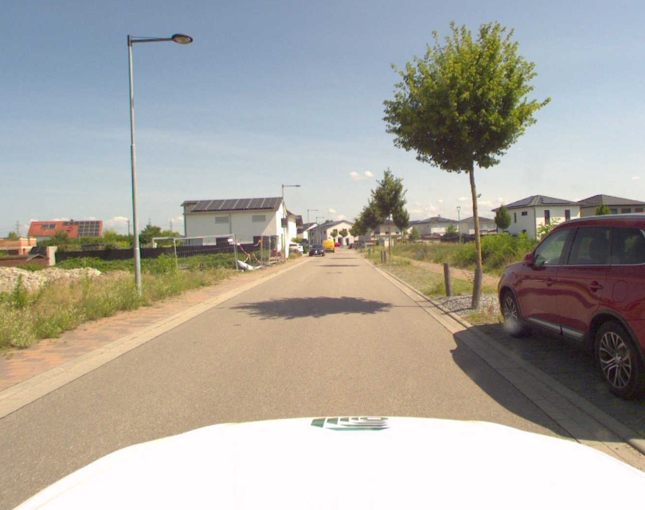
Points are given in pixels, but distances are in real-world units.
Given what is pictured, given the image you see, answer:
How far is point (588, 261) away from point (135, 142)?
408 inches

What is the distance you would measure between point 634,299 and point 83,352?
659 centimetres

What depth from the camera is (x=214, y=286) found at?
16652 mm

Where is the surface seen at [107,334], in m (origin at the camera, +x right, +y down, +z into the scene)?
(-3.51, 1.28, 8.01)

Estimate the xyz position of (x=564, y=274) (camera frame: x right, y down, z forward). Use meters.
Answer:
(2.68, 0.21, 5.11)

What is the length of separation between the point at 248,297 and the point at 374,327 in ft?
18.7

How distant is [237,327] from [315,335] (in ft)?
5.37

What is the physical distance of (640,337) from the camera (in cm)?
383

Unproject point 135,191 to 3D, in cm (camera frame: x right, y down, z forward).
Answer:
(-449, -153, 1168)

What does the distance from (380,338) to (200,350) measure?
2665 millimetres

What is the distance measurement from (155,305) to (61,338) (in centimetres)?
351

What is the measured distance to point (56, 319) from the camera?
843cm

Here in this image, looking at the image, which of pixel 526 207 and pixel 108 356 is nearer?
pixel 108 356

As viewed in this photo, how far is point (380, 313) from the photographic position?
966 cm

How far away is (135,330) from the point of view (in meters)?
8.35

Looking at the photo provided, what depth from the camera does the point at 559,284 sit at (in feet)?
17.1

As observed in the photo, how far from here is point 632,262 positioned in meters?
4.07

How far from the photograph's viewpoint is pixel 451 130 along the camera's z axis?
9695 millimetres

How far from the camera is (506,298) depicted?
278 inches

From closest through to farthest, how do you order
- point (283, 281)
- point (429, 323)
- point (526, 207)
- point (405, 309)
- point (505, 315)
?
point (505, 315) → point (429, 323) → point (405, 309) → point (283, 281) → point (526, 207)

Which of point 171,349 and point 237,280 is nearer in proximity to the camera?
point 171,349

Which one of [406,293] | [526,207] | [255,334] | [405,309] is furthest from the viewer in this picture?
[526,207]

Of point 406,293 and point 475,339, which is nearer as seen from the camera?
point 475,339
